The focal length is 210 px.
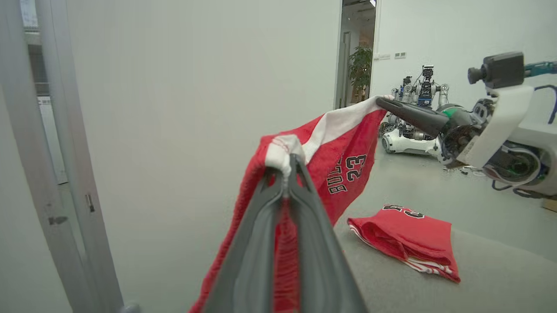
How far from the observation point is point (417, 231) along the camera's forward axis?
1.405ft

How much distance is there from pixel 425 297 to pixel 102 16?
68.3 centimetres

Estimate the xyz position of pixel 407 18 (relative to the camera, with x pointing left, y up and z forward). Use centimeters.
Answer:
(-197.7, 200.8, 316.7)

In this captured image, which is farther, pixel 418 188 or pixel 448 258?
pixel 418 188

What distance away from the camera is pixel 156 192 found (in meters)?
0.452

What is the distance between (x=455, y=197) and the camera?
1.459 metres

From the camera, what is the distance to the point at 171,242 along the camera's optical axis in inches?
19.66

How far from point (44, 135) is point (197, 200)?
1.039ft

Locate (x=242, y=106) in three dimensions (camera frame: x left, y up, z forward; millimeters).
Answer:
(100, 121, 603)

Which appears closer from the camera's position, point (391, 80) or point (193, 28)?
point (193, 28)

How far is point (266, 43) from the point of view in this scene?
0.634 m

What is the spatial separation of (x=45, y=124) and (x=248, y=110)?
16.57 inches

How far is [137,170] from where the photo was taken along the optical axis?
417mm

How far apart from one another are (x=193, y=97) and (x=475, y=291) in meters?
0.637

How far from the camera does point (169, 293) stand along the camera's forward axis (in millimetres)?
520

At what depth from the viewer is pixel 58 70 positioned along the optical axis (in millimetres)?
308

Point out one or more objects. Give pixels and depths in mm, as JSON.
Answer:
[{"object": "plain white wall", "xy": [196, 86], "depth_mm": 485}, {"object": "potted plant", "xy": [360, 65], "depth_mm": 4281}]

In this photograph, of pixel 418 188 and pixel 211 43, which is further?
pixel 418 188
